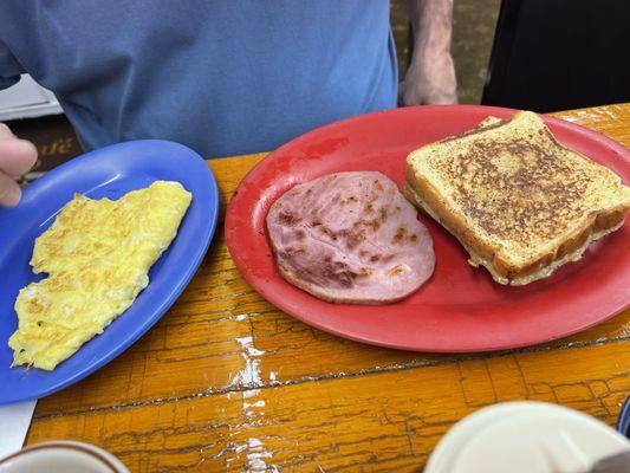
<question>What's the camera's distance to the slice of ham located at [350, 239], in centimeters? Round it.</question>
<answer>45</answer>
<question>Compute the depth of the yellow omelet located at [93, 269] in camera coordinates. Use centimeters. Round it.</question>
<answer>44</answer>
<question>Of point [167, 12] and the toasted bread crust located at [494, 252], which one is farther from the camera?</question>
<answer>point [167, 12]</answer>
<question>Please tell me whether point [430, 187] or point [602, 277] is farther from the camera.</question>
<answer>point [430, 187]</answer>
